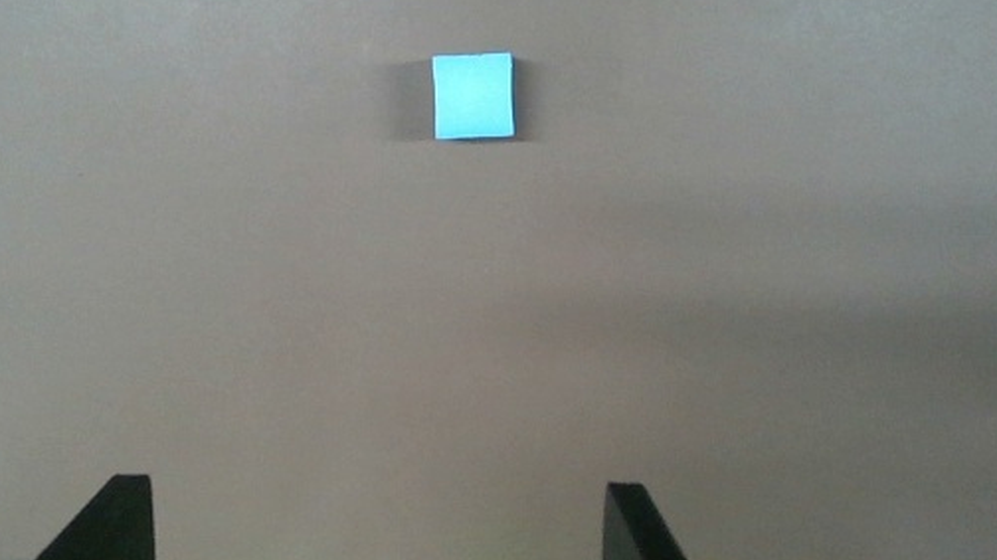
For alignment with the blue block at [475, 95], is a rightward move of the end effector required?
Yep.
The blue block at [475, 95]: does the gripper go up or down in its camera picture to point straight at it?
Up.
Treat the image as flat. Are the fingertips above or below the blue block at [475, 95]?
Below.
